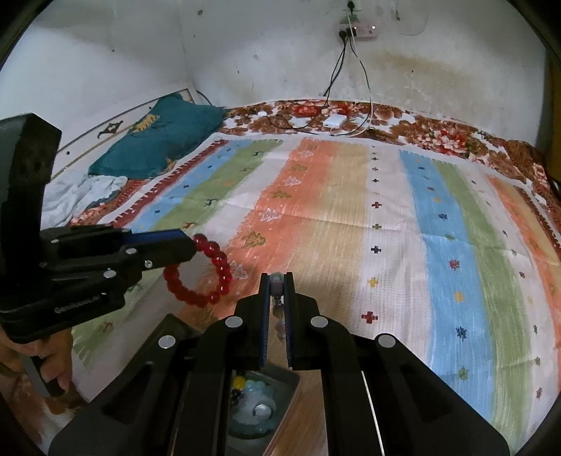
farther from lens, the striped cloth at (351, 217) or the point at (230, 114) = the point at (230, 114)
